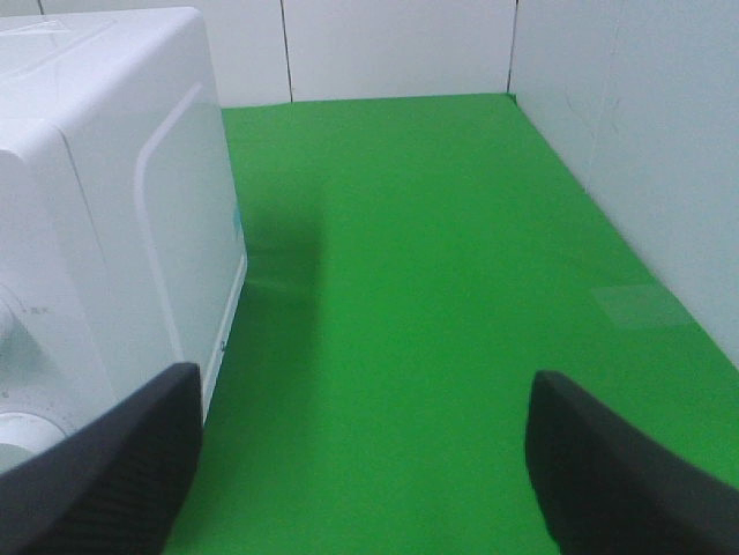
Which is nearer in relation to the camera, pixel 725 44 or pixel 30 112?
pixel 30 112

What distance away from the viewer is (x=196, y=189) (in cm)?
39.1

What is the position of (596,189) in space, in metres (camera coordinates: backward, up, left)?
(-0.640, 0.074, -0.249)

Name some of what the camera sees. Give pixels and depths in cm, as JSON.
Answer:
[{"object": "walls", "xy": [646, 138], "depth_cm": 53.6}]

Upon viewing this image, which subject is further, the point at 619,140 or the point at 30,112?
the point at 619,140

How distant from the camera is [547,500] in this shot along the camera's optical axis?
11.1 cm

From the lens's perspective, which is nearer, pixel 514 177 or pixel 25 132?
pixel 25 132

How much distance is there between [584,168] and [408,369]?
1.193 feet

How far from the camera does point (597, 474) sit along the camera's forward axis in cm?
9.5

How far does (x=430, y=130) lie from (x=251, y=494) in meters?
0.609

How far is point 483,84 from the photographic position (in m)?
0.906

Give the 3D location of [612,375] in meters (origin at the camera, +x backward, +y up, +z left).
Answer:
(-0.436, -0.089, -0.182)

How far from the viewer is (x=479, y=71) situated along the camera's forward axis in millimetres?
895

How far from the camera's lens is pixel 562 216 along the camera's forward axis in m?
0.628

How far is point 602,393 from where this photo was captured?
0.421 meters

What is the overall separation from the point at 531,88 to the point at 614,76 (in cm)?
23.9

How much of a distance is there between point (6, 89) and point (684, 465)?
0.288 meters

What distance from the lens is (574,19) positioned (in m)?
0.669
